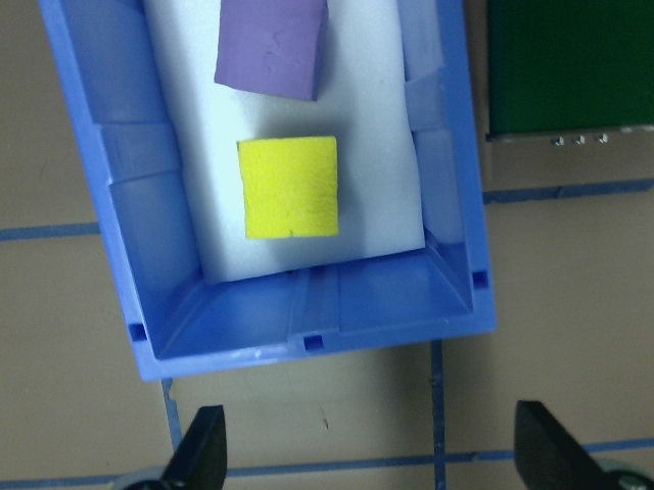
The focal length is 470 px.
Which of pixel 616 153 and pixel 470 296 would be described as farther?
pixel 616 153

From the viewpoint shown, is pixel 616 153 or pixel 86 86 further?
pixel 616 153

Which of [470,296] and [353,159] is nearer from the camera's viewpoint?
[470,296]

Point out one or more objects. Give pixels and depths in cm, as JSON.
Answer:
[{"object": "yellow block", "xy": [289, 187], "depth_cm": 30.5}, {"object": "purple block", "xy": [271, 46], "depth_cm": 30.0}]

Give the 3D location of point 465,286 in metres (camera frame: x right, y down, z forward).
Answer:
(0.079, 0.024, 0.278)

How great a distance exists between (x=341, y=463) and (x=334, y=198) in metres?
0.285

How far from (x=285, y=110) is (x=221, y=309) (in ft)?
0.492

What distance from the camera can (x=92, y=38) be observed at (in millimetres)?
256

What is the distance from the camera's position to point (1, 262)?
41.4 centimetres

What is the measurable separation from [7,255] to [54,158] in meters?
0.099

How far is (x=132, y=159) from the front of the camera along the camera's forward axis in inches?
11.08

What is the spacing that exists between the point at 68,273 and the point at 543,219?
0.410m

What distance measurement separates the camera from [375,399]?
43.9 cm

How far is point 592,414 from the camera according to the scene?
0.439 meters

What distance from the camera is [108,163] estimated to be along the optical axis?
10.09 inches

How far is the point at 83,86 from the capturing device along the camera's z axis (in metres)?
0.244

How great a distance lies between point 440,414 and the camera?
0.442 metres

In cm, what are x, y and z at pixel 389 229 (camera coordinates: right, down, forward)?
(4.5, -1.2, 36.0)
